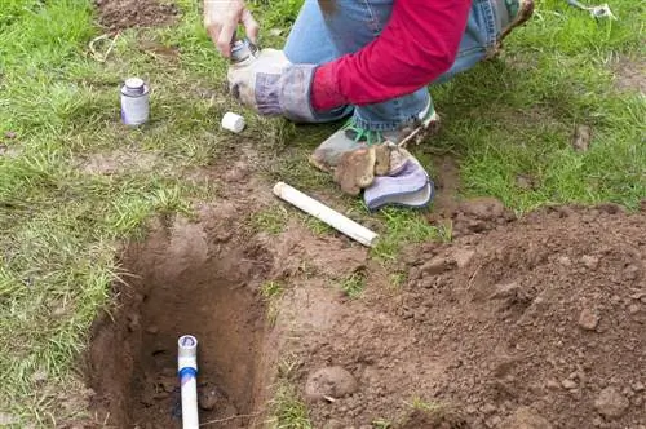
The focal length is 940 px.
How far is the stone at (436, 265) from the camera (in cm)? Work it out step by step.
Opposite edges: (422, 272), (452, 260)
Actual span ≈ 10.0 cm
Span in pixels = √((452 - 422)² + (272 - 260)²) = 32 px
Depth = focal length × actual span / span in pixels = 940 × 10.0 / 32 = 293.8 cm
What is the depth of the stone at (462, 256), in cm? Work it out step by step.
Opposite edges: (452, 253), (475, 253)
Actual span ≈ 7.0 cm
Span in pixels = 475 - 452 = 23 px
Depth = focal length × actual span / span in pixels = 940 × 7.0 / 23 = 286.1 cm
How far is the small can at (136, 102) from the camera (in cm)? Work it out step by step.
Opposite edges: (133, 77), (135, 126)
Actual span ≈ 17.8 cm
Span in pixels = √((135 - 133)² + (126 - 77)²) = 49 px
Depth = focal length × actual span / span in pixels = 940 × 17.8 / 49 = 341.5 cm
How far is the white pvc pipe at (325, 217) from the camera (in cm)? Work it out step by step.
Opposite edges: (273, 186), (375, 242)
Actual span ≈ 38.0 cm
Span in pixels = √((375 - 273)² + (242 - 186)²) = 116 px
Depth = focal length × actual span / span in pixels = 940 × 38.0 / 116 = 307.9 cm
